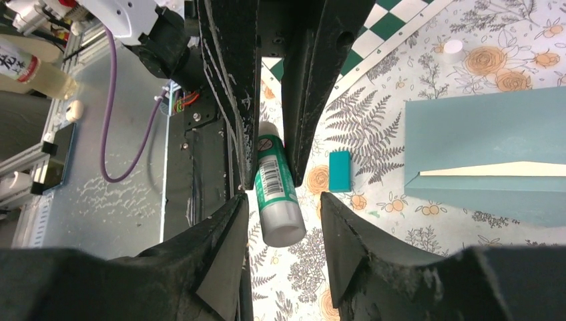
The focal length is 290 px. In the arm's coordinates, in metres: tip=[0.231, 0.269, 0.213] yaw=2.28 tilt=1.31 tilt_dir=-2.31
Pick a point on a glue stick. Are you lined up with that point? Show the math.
Glue stick: at (284, 231)
Going straight down, the gripper lands at: (284, 199)
Error right in the picture ≈ 0.008 m
Error up in the picture ≈ -0.020 m
Picture right, in the arm's axes = (cos(yaw), sin(yaw)) = (cos(2.28), sin(2.28)) = (-0.651, 0.759)
Picture up, in the arm's axes = (-sin(yaw), cos(yaw)) = (-0.759, -0.651)
Move = error right × picture right + error up × picture up = 0.008 × (-0.651, 0.759) + (-0.020) × (-0.759, -0.651) = (0.010, 0.019) m
New position = tip + move = (0.231, 0.269) + (0.010, 0.019) = (0.241, 0.288) m
Length of the move = √(0.010² + 0.019²) = 0.021 m
Lined up (within 0.02 m)? 0.021 ≥ 0.02, so no
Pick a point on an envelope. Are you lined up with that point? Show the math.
Envelope: at (486, 142)
Going straight down, the gripper lands at: (284, 199)
Error right in the picture ≈ 0.138 m
Error up in the picture ≈ 0.099 m
Picture right, in the arm's axes = (cos(yaw), sin(yaw)) = (cos(2.28), sin(2.28)) = (-0.651, 0.759)
Picture up, in the arm's axes = (-sin(yaw), cos(yaw)) = (-0.759, -0.651)
Move = error right × picture right + error up × picture up = 0.138 × (-0.651, 0.759) + 0.099 × (-0.759, -0.651) = (-0.165, 0.040) m
New position = tip + move = (0.231, 0.269) + (-0.165, 0.040) = (0.066, 0.309) m
Length of the move = √((-0.165)² + 0.040²) = 0.170 m
Lined up (within 0.02 m)? 0.170 ≥ 0.02, so no
